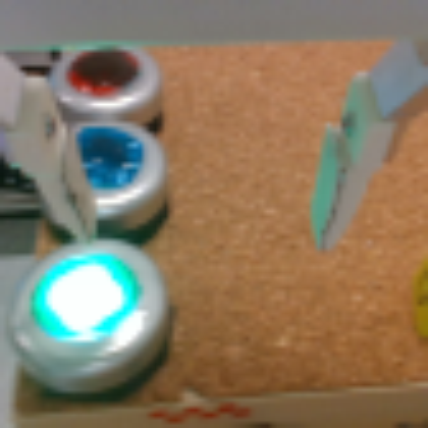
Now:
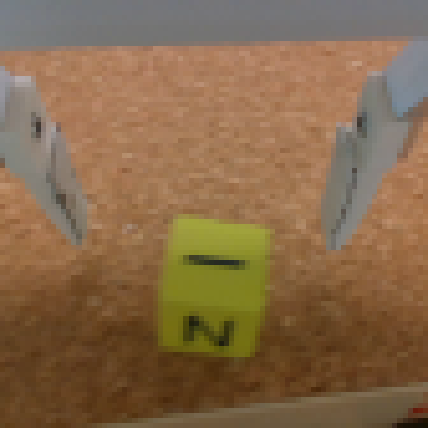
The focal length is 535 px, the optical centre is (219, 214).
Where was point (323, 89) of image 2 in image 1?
out of view
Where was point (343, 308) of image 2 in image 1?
out of view
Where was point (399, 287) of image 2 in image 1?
out of view
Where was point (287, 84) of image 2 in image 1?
out of view
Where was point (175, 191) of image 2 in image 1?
[396, 214]
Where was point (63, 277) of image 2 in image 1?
[332, 279]
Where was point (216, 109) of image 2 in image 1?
[411, 147]
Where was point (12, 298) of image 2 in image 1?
[300, 293]
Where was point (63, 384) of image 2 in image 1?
[356, 356]
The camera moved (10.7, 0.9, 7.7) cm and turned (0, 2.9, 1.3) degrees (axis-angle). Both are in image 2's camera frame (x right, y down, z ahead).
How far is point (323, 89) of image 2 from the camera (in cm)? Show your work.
Same point in image 1: out of view, so can't triangulate
Depth ≈ 29.2 cm
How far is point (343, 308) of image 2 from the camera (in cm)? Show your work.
Same point in image 1: out of view, so can't triangulate
Depth ≈ 20.8 cm
